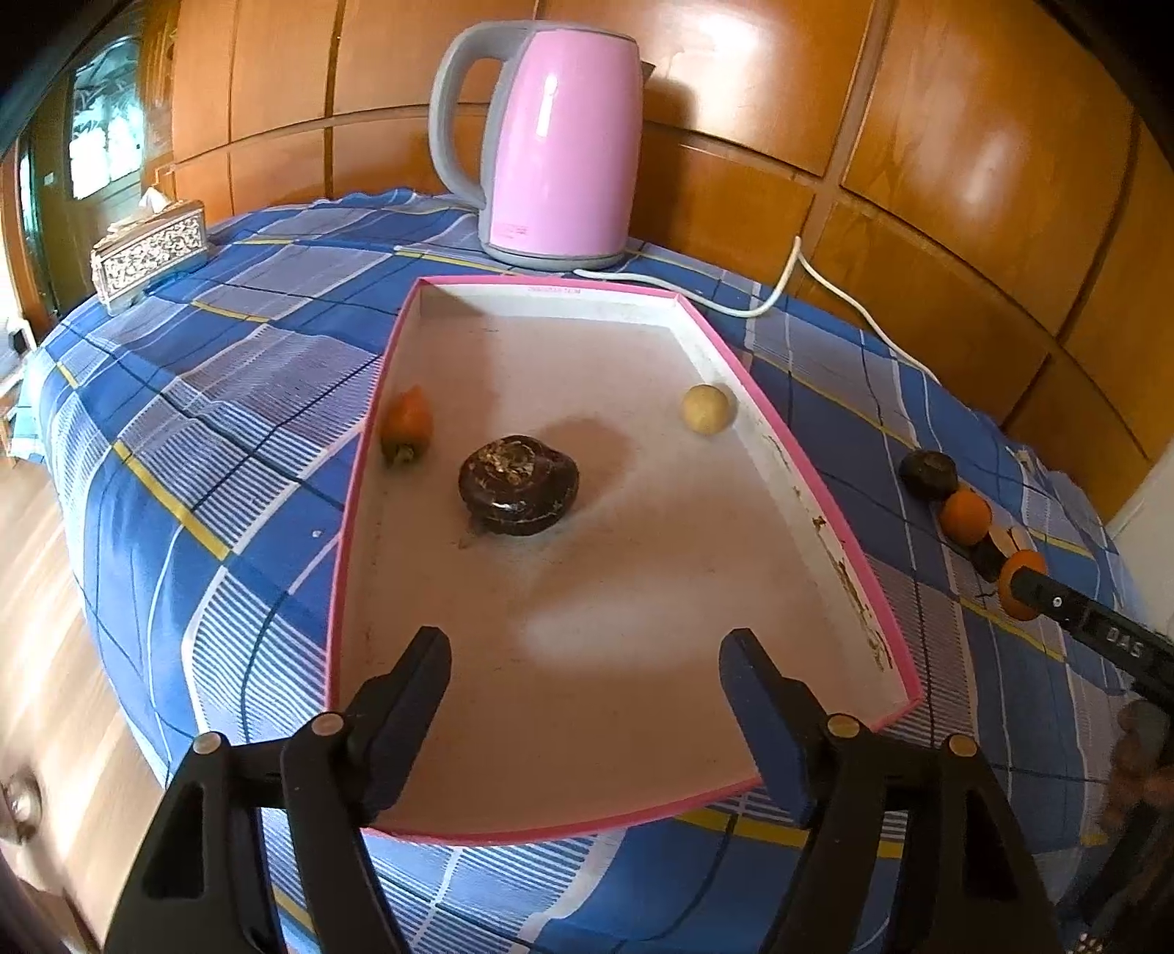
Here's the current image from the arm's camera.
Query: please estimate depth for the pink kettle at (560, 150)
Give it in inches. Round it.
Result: 11 inches
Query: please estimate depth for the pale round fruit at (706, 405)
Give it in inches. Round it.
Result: 9 inches
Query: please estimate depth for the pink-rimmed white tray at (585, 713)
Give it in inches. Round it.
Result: 5 inches
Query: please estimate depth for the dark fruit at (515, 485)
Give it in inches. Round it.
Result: 6 inches
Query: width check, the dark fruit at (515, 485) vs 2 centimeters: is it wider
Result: yes
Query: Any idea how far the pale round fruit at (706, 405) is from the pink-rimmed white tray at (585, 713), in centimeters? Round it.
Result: 16 centimeters
